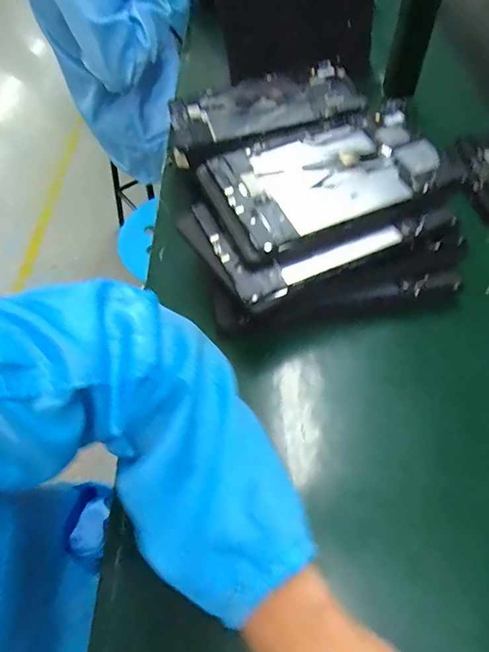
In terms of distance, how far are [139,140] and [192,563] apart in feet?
3.67

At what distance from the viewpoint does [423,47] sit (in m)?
0.61

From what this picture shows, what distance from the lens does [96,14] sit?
848 mm

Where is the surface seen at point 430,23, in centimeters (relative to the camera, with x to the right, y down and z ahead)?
(25.8, -41.9, 58.5)

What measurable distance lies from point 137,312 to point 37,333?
0.08 meters

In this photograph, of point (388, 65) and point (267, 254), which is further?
point (388, 65)

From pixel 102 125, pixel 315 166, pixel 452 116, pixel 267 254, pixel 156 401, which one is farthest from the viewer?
pixel 102 125

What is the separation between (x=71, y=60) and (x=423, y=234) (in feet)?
3.10

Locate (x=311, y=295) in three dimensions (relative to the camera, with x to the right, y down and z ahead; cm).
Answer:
(6.6, -3.0, 41.8)

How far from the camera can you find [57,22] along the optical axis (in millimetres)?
885

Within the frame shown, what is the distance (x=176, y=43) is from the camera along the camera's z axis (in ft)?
3.31

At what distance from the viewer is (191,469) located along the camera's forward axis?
0.28 metres

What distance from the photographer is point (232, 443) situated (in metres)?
0.28

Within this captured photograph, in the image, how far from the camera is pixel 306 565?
0.26m

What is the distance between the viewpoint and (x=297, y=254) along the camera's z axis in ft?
1.37

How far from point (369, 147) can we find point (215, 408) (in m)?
0.35

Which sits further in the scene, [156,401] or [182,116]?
[182,116]

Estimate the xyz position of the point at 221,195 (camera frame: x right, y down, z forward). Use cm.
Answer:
(-2.4, -13.6, 43.9)

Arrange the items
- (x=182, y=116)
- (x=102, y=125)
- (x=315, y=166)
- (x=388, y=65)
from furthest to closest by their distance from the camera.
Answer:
1. (x=102, y=125)
2. (x=388, y=65)
3. (x=182, y=116)
4. (x=315, y=166)

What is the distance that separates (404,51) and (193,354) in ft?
1.95

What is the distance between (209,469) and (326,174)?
32.6cm

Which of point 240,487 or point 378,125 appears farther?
point 378,125

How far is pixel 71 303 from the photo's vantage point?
0.29 meters
